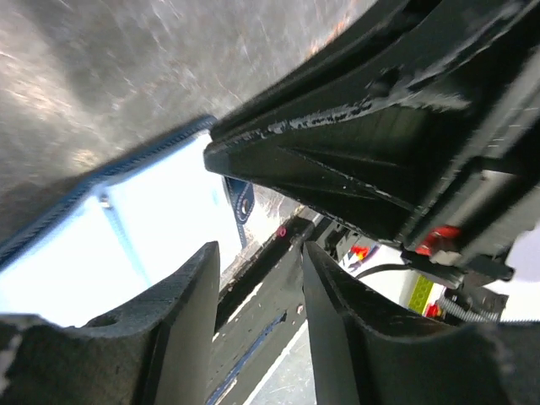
<question>how far apart the point at x=180, y=383 and the point at x=39, y=213
(a) 36 millimeters
(b) 128 millimeters
(c) 68 millimeters</question>
<answer>b</answer>
<question>how far apart the point at x=431, y=20 and the point at x=323, y=369
(a) 292 millimeters
(b) 162 millimeters
(c) 529 millimeters
(d) 89 millimeters</question>
<answer>d</answer>
<question>how far apart the point at x=483, y=215 and the point at x=112, y=258
(a) 168 millimeters
(b) 80 millimeters
(c) 38 millimeters</question>
<answer>a</answer>
<question>nearer the camera? the point at x=180, y=383 or the point at x=483, y=215
(a) the point at x=180, y=383
(b) the point at x=483, y=215</question>
<answer>a</answer>
<question>From the camera, how far is the point at x=431, y=20?
(a) 84 millimeters
(b) 25 millimeters
(c) 38 millimeters
(d) 56 millimeters</question>
<answer>a</answer>
<question>Okay, the point at x=112, y=258 versus the point at x=272, y=284: which one's closer to the camera?
(a) the point at x=112, y=258
(b) the point at x=272, y=284</question>
<answer>a</answer>
